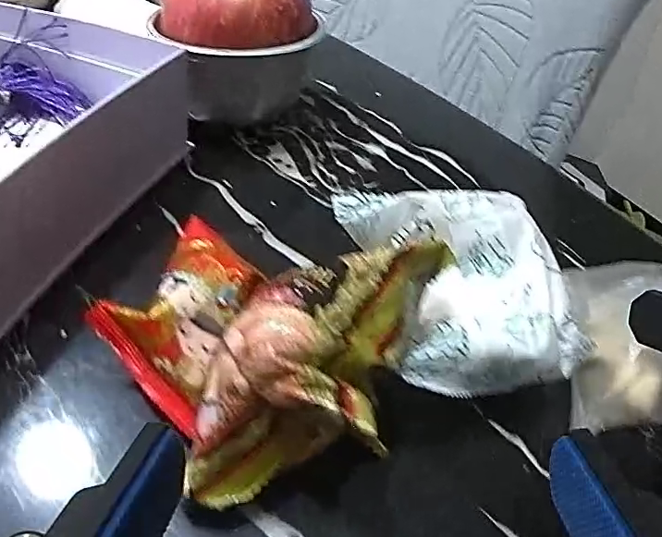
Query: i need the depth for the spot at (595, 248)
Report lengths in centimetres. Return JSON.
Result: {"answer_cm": 28}
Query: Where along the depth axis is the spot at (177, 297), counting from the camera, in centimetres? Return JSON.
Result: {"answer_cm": 18}
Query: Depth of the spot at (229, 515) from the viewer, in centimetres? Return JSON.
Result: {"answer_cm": 16}
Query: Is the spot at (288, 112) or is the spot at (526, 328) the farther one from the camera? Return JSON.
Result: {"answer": "spot at (288, 112)"}
